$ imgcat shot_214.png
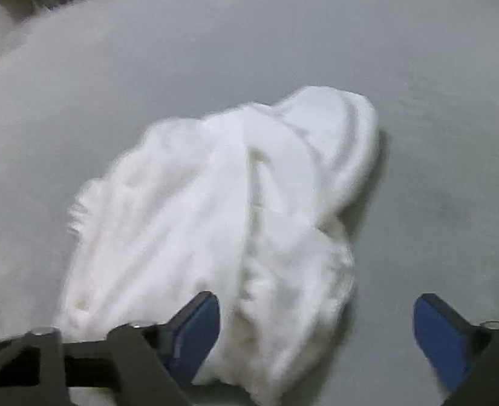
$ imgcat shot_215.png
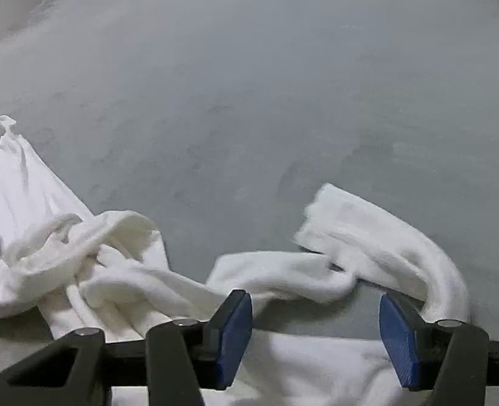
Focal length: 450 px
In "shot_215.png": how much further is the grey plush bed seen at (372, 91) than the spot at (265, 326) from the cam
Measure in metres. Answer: The depth gap between the spot at (265, 326) and the farther grey plush bed seen at (372, 91) is 0.140 m.
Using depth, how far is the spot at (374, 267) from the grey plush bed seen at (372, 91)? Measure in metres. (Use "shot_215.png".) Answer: The spot at (374, 267) and the grey plush bed seen at (372, 91) sit about 0.184 m from each other.
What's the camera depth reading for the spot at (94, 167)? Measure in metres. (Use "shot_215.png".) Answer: Relative to the camera, the spot at (94, 167) sits at a depth of 0.361 m.
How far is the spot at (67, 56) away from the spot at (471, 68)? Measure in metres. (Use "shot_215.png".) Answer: Taking depth into account, the spot at (67, 56) and the spot at (471, 68) are 0.672 m apart.
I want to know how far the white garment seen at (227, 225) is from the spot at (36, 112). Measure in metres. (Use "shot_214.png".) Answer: The vector from the white garment seen at (227, 225) to the spot at (36, 112) has a length of 0.531 m.
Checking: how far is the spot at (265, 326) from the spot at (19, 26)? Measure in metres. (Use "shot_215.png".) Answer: As the crow flies, the spot at (265, 326) to the spot at (19, 26) is 1.681 m.
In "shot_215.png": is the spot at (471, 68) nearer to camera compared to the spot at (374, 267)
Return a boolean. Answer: false
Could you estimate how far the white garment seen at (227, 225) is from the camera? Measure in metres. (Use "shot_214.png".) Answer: The scene depth at the white garment seen at (227, 225) is 0.214 m.
